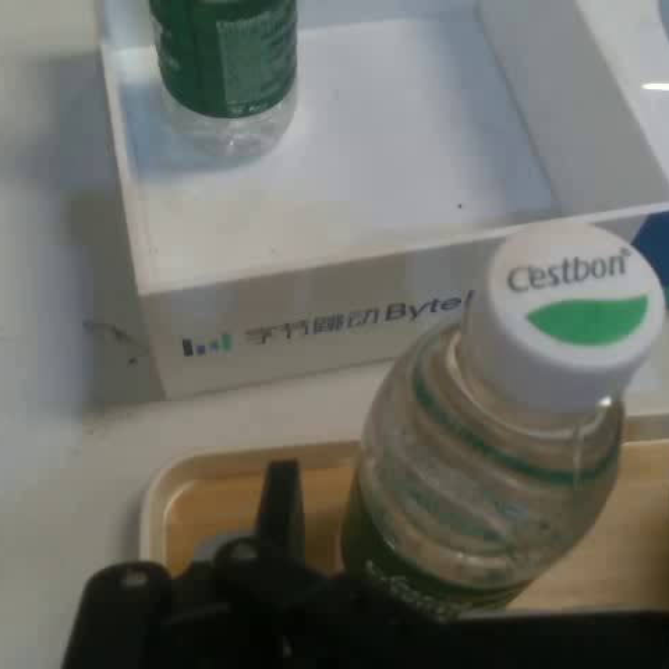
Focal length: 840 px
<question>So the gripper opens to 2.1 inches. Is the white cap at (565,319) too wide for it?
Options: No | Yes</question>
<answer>No</answer>
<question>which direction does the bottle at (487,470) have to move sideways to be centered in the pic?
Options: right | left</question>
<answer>left</answer>
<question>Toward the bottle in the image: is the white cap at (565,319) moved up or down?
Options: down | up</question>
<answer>down</answer>
